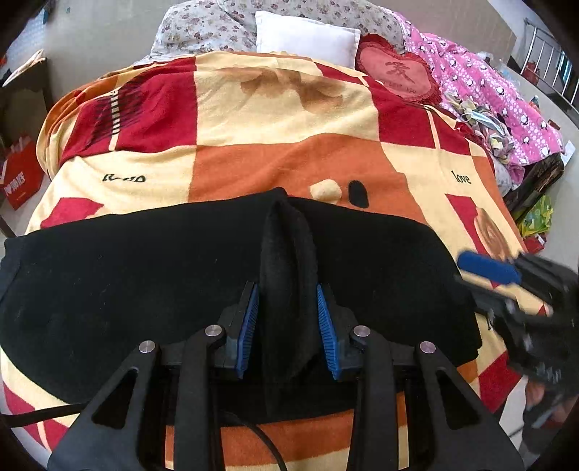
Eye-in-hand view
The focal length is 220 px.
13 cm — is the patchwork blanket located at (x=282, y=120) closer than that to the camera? No.
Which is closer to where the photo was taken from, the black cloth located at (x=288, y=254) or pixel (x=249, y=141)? The black cloth located at (x=288, y=254).
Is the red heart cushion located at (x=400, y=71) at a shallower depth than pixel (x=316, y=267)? No.
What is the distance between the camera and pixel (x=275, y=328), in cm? 10.9 cm.
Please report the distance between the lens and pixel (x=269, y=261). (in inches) 4.9 in.
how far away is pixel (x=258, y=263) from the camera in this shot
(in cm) 13.3 cm.
